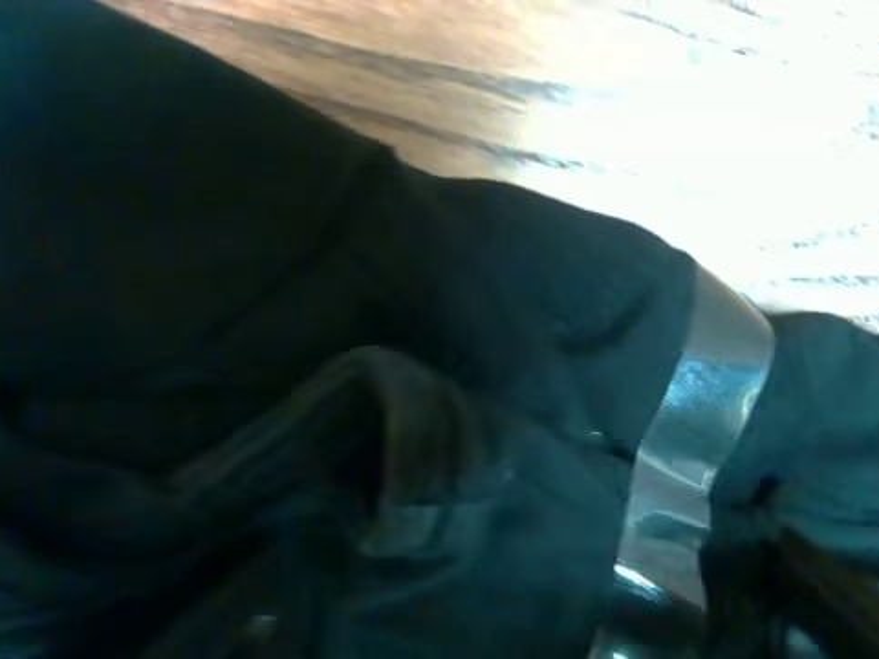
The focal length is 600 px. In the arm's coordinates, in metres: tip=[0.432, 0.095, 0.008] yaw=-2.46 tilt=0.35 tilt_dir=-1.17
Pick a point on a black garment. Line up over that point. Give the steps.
Black garment: pixel (193, 244)
Spot straight below the gripper: (521, 524)
Gap right in the image: about -0.052 m
Gap up in the image: about 0.046 m
Image right, in the arm's axes = (cos(yaw), sin(yaw)) = (cos(-2.46), sin(-2.46)) = (-0.777, -0.630)
Image up, in the arm's axes = (-sin(yaw), cos(yaw)) = (0.630, -0.777)
Move = gap right * image right + gap up * image up = -0.052 * (-0.777, -0.630) + 0.046 * (0.630, -0.777) = (0.069, -0.003) m
Goal = tip + move = (0.432, 0.095) + (0.069, -0.003) = (0.501, 0.092) m
Length of the move = sqrt(0.069^2 + (-0.003)^2) = 0.069 m
Lined up before the move (within 0.02 m)? 0.069 >= 0.02, so no
